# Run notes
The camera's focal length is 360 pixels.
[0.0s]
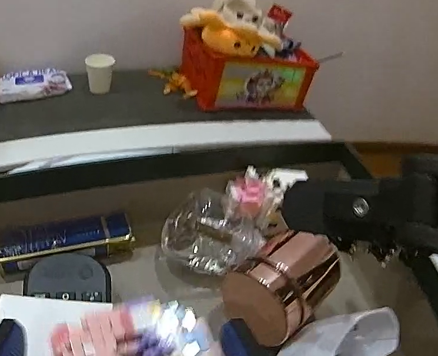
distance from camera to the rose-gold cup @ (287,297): 6.4 in
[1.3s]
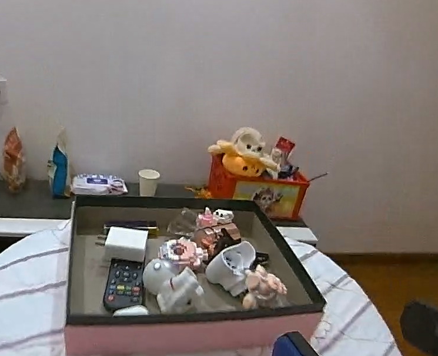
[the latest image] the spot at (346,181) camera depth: 66.2 in
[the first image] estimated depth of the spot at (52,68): 35.6 in
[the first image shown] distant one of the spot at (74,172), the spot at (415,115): The spot at (415,115)
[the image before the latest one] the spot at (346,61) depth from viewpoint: 51.9 in
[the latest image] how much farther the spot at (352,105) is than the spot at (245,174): 12.3 in
